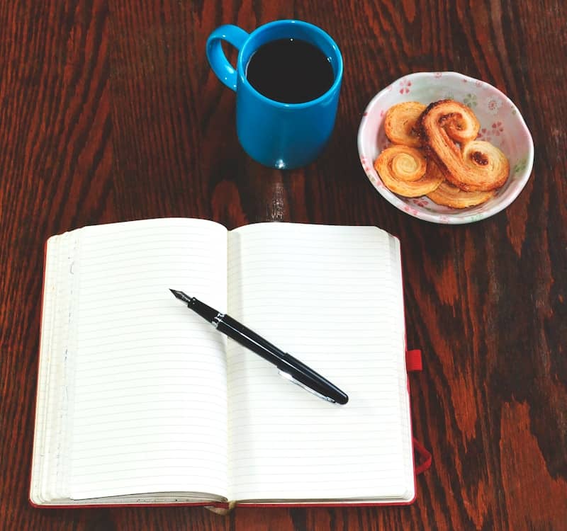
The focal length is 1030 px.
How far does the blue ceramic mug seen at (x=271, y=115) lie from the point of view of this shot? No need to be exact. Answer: 76 centimeters
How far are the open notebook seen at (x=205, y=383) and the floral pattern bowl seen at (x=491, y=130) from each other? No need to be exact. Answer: 32 centimeters
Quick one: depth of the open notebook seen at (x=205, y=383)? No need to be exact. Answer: 77 centimeters
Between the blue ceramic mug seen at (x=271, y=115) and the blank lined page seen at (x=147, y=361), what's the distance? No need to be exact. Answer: 21 centimeters
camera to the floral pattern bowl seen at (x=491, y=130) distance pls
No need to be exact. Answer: 86 centimeters
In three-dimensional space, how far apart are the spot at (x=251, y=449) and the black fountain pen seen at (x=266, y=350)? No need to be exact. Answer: 7 centimeters
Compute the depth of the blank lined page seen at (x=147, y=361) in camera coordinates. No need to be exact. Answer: 77 centimeters
